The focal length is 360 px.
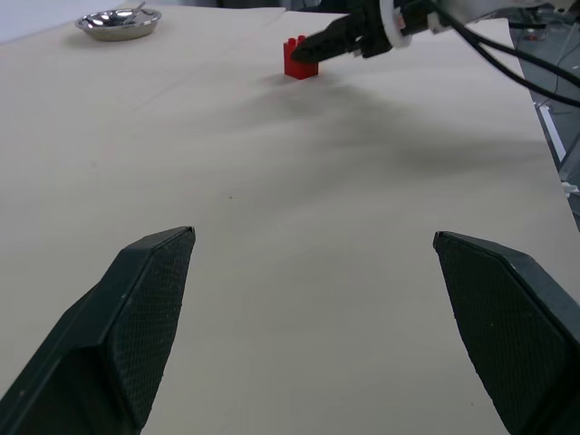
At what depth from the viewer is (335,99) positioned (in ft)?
1.285

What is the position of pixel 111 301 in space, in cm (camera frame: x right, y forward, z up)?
(-3.1, 6.2, -1.4)

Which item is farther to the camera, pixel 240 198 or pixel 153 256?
pixel 240 198

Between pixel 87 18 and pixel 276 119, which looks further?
pixel 87 18

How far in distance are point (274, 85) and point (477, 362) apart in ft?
1.315

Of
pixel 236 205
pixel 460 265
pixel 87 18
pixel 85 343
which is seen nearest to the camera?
pixel 85 343

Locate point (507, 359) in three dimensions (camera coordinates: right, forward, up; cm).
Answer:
(4.2, 6.8, -2.7)

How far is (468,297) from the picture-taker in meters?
0.084

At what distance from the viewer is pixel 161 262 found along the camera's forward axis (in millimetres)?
77

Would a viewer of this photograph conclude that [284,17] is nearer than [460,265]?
No

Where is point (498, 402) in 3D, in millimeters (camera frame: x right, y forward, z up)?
(42, 71, -37)

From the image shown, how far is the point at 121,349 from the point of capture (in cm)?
6.0

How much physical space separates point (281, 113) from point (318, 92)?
0.061 meters

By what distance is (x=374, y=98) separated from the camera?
0.388 m

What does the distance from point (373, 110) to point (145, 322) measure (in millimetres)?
350

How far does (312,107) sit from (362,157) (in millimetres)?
103

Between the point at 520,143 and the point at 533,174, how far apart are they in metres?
0.049

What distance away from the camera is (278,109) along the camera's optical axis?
1.251 feet

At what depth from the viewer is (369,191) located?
0.909 ft

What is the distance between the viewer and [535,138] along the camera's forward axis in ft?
1.099

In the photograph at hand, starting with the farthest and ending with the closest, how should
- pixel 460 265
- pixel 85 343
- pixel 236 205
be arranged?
pixel 236 205 → pixel 460 265 → pixel 85 343

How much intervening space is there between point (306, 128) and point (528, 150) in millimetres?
203

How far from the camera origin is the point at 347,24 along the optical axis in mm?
355
